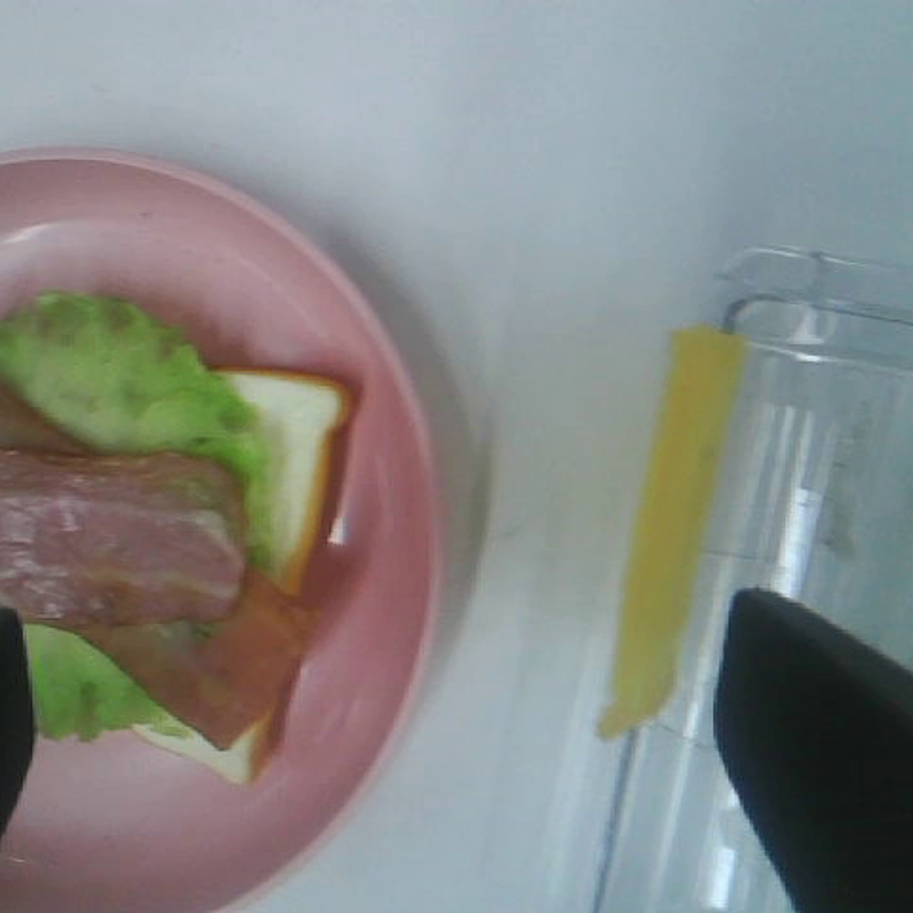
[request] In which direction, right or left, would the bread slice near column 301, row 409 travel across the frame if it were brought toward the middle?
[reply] right
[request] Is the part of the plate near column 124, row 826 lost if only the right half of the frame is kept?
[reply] yes
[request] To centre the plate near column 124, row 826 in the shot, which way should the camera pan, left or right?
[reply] left
